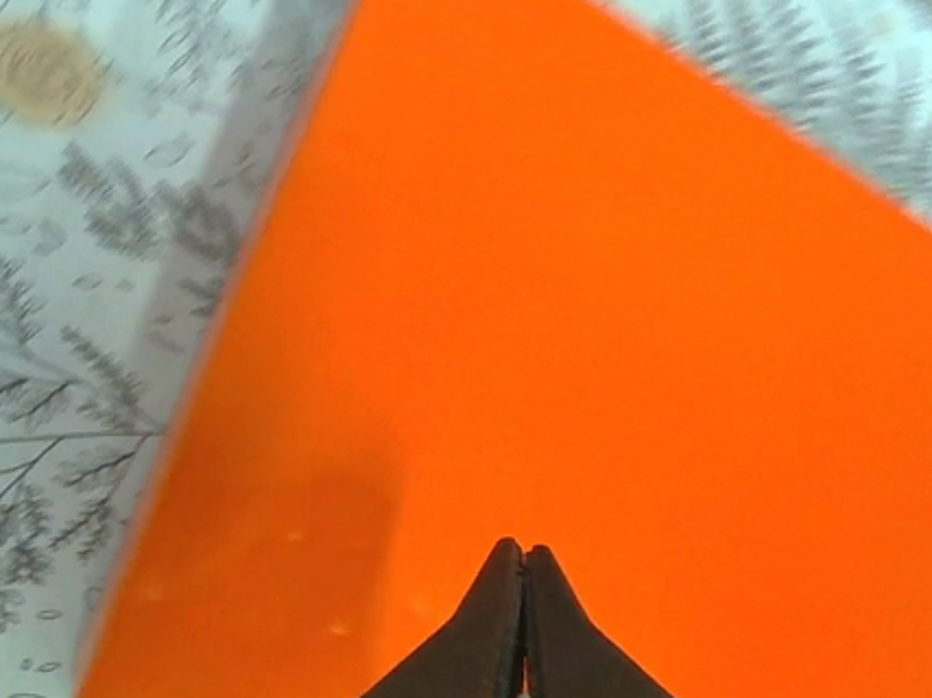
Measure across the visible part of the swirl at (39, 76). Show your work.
Real size ≈ 2.5 cm
Edges: (21, 116), (60, 30)
Size in pixels = sqrt((60 - 21)^2 + (116 - 30)^2) = 94 px
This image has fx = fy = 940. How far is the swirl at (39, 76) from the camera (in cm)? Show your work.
Depth = focal length * real size / size in pixels = 940 * 2.5 / 94 = 25.0 cm
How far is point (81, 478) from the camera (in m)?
0.235
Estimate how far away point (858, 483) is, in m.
0.258
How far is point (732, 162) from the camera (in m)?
0.238
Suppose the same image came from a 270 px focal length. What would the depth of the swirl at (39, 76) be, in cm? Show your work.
Depth = focal length * real size / size in pixels = 270 * 2.5 / 94 = 7.2 cm
